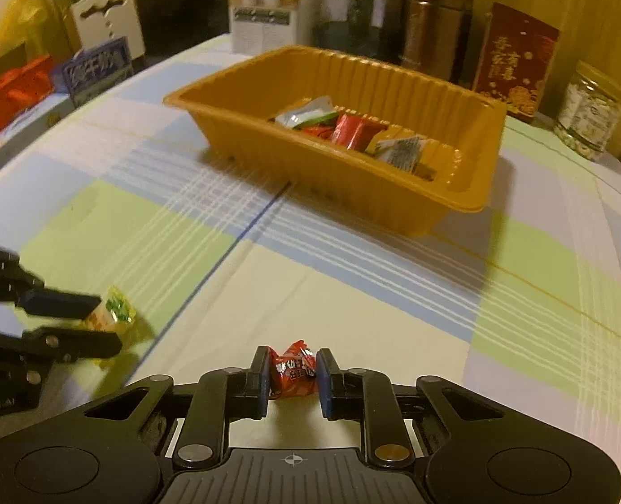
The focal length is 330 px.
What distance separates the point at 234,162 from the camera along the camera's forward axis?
0.299 m

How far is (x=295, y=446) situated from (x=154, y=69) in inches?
23.61

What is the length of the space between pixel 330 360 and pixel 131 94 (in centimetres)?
49.2

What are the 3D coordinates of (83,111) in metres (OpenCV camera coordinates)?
(-0.338, -0.221, 0.390)

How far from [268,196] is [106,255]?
0.454ft

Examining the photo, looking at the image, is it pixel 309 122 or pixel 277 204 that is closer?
pixel 277 204

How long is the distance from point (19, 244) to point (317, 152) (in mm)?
279

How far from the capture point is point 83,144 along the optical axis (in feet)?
1.071

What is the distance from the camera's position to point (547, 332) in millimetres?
194

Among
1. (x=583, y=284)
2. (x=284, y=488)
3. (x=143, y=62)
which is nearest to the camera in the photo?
(x=284, y=488)

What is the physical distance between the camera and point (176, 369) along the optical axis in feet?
0.562

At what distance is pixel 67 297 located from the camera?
159 millimetres

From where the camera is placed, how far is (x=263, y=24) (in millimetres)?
457

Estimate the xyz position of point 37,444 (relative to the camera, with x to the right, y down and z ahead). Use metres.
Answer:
(-0.054, 0.037, 0.041)

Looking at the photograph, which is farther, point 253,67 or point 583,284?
point 253,67

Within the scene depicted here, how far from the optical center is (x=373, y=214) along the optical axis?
0.246 meters

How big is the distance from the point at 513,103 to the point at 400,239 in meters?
0.367

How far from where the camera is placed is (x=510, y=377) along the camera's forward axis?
0.569 feet

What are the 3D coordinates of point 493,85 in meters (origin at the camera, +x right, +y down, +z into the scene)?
(0.275, -0.253, 0.404)

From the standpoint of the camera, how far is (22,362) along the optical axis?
100mm

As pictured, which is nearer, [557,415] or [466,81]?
[557,415]

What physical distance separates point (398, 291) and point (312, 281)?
57 mm

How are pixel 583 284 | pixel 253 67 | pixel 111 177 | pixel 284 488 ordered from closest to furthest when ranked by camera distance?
pixel 284 488 → pixel 583 284 → pixel 111 177 → pixel 253 67
